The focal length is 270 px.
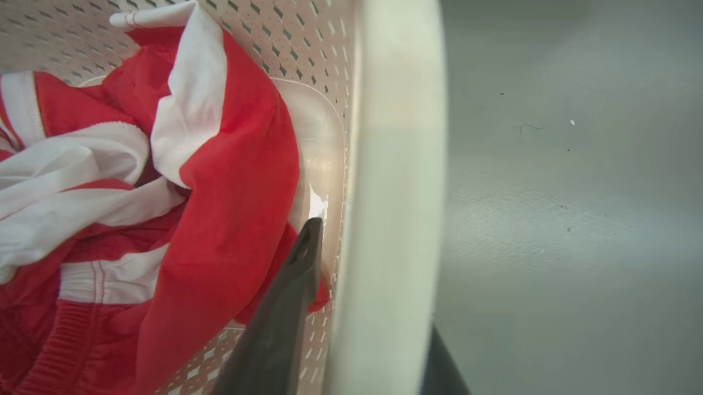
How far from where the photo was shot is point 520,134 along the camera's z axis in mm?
172

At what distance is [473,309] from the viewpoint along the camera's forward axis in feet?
0.587

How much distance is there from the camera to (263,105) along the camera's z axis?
0.142m

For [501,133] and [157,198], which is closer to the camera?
[157,198]

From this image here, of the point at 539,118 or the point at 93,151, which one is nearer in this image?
the point at 93,151

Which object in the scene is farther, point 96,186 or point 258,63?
point 258,63

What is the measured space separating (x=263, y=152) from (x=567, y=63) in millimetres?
194

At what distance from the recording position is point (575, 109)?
166mm

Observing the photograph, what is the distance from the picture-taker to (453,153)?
178 millimetres

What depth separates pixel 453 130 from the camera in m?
0.177

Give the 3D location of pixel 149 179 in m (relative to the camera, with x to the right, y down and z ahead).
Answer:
(-0.108, -0.021, 0.144)

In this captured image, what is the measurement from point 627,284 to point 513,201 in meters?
0.087

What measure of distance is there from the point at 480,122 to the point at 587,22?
91 millimetres

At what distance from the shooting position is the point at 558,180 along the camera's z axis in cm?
16.9

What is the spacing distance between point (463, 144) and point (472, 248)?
0.225ft

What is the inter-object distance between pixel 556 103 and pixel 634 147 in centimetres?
5.4

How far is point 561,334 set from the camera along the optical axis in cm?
17.0

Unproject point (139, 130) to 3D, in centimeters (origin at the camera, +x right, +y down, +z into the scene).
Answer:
(-10.9, -4.6, 13.8)

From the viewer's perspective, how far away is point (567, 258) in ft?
0.555

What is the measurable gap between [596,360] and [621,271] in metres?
0.058

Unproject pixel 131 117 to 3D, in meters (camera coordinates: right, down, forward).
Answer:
(-0.115, -0.053, 0.140)
